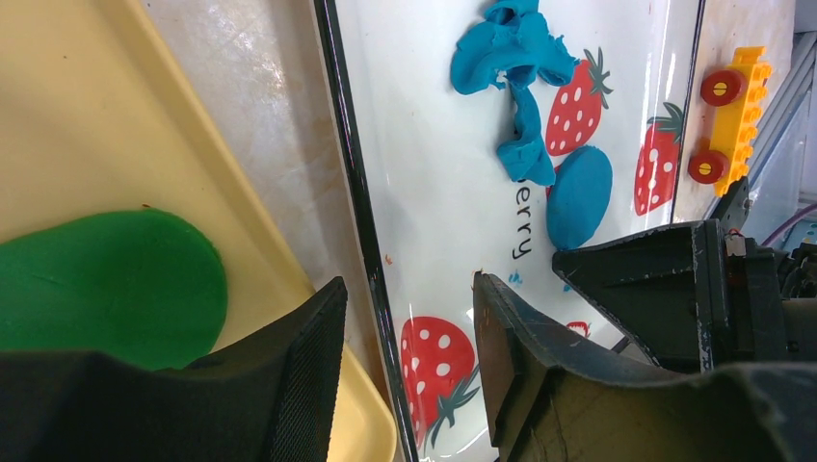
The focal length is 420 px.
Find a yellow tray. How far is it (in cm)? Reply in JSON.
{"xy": [112, 143], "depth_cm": 10.6}
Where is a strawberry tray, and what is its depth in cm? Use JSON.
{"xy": [452, 221], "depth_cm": 19.0}
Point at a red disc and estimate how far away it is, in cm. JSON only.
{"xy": [724, 82], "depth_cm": 31.8}
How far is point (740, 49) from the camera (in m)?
0.326
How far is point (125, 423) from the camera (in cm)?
3.5
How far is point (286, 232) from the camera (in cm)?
14.5
